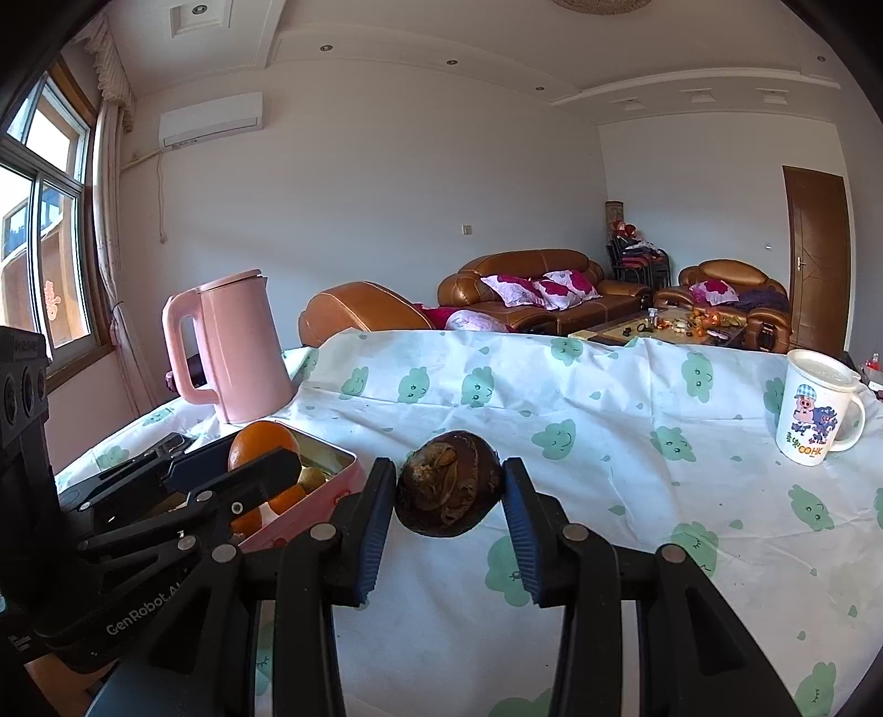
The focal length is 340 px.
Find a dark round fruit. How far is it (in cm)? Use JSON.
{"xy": [448, 486], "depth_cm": 10.5}
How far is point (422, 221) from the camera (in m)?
2.636
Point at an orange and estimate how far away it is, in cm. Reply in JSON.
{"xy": [259, 437], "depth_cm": 13.5}
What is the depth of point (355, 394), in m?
0.485
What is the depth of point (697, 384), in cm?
31.9
